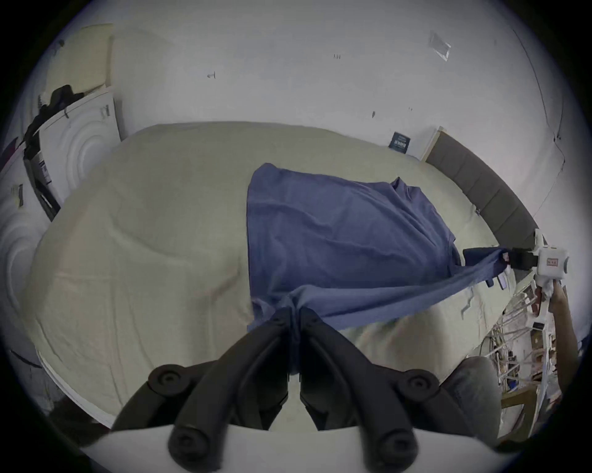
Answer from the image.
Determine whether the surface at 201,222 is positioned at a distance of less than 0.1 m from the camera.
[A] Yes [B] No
[B] No
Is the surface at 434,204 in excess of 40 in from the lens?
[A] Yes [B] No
[B] No
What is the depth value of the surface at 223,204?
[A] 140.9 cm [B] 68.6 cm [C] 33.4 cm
[C] 33.4 cm
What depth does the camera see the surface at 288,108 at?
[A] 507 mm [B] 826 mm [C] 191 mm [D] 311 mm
[B] 826 mm
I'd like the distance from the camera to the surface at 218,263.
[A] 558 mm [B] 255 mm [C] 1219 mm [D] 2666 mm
[B] 255 mm
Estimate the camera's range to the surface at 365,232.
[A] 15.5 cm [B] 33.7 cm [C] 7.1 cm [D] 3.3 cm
[B] 33.7 cm
